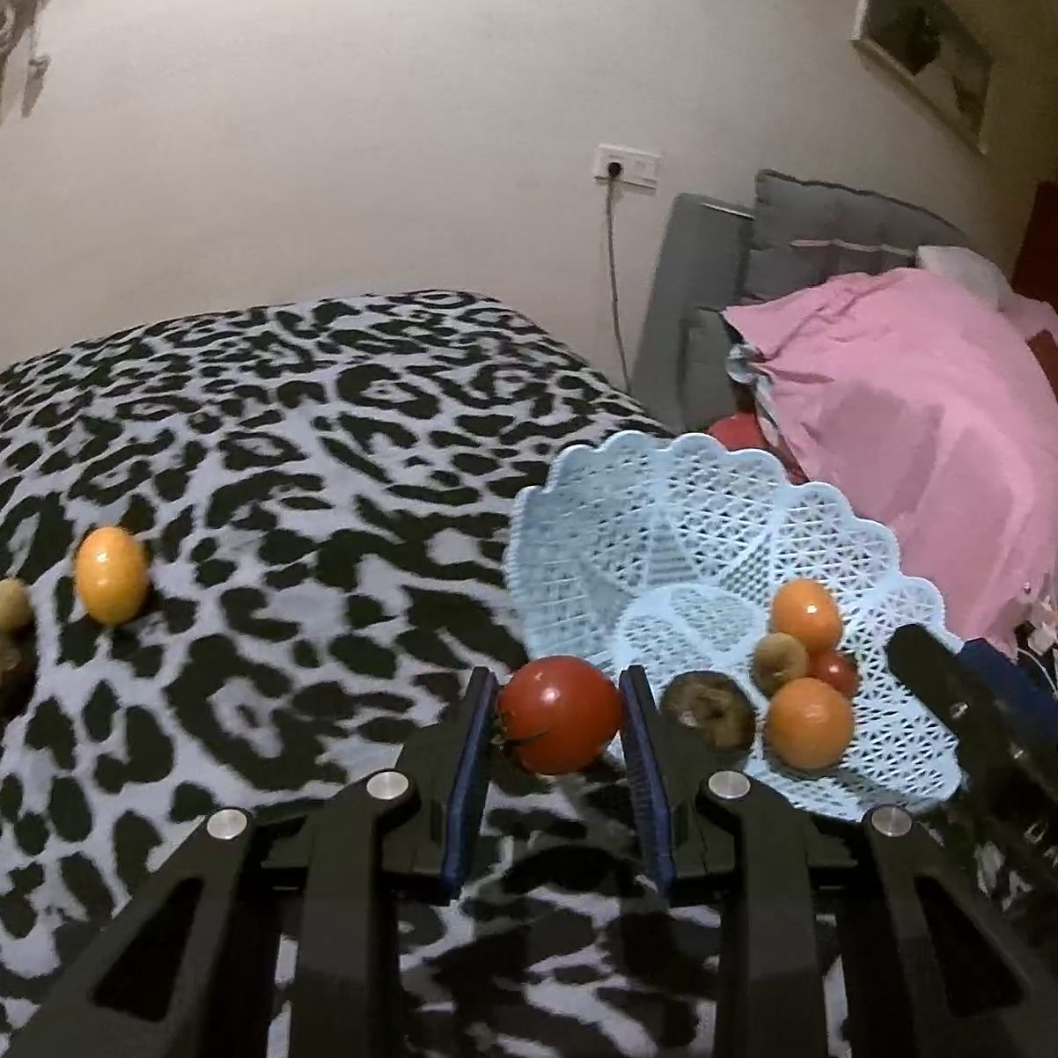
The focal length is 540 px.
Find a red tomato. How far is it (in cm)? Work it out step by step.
Location: (561, 708)
Endpoints: (507, 736), (615, 689)
Apparent size = sqrt((615 - 507)^2 + (736 - 689)^2) = 118 px
True size: about 2.5 cm
Distance from the camera = focal length * true size / apparent size = 540 * 2.5 / 118 = 11.4 cm
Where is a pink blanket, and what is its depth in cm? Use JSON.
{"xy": [903, 393], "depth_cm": 85.6}
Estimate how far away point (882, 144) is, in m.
1.262
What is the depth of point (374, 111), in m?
0.794
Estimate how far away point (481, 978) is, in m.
0.126
